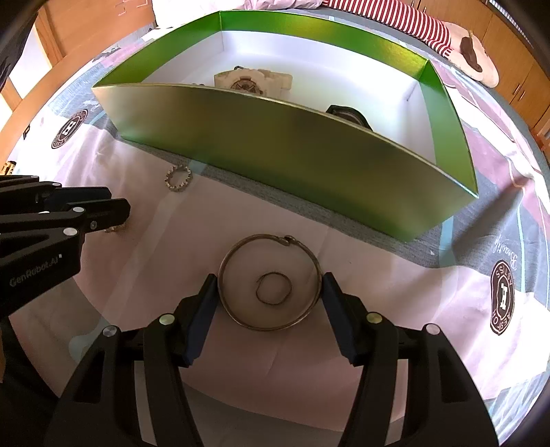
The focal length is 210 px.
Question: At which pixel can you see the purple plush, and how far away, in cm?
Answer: I don't see any purple plush in this image.

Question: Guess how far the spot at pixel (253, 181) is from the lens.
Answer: 14.5 cm

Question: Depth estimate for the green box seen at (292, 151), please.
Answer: 10.2 cm

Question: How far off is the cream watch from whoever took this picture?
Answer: 14.2 cm

